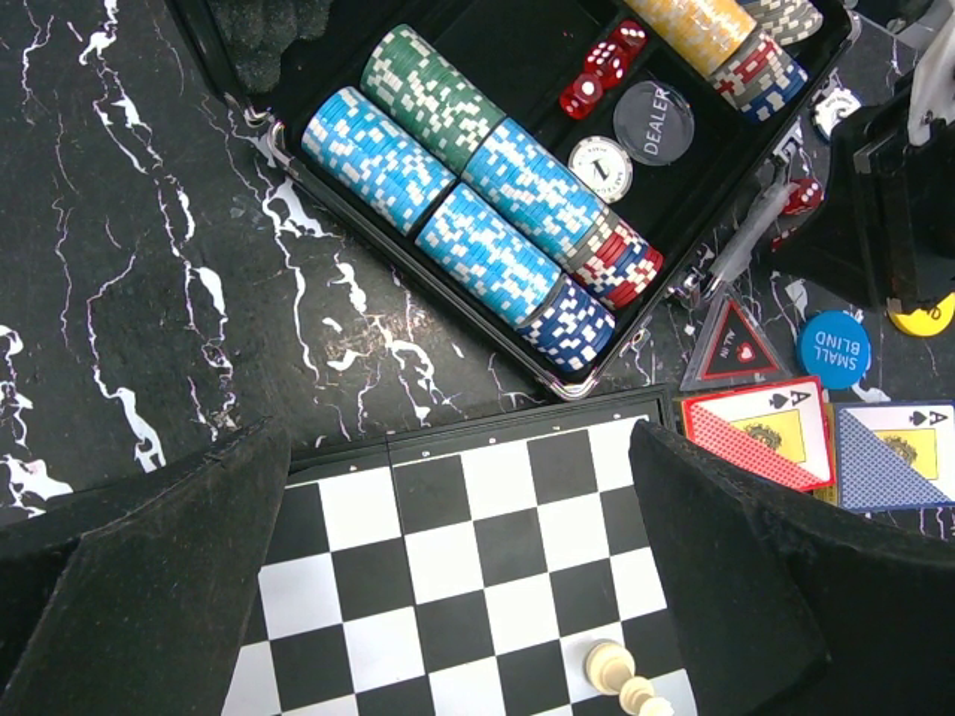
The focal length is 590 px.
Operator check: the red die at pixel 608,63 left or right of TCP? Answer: Right, judging by the image.
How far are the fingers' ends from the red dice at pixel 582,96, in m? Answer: Around 0.245 m to the red dice at pixel 582,96.
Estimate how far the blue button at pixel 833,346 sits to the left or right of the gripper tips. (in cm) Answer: It's 23.3 cm to the right.
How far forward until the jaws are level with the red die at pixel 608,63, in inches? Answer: 9.9 in along the approach axis.
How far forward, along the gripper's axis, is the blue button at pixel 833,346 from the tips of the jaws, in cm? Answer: Still 16.1 cm.
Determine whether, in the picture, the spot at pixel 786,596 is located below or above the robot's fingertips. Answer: The spot at pixel 786,596 appears below the robot's fingertips in the picture.
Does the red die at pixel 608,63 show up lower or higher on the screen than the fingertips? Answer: The red die at pixel 608,63 is higher in the image.
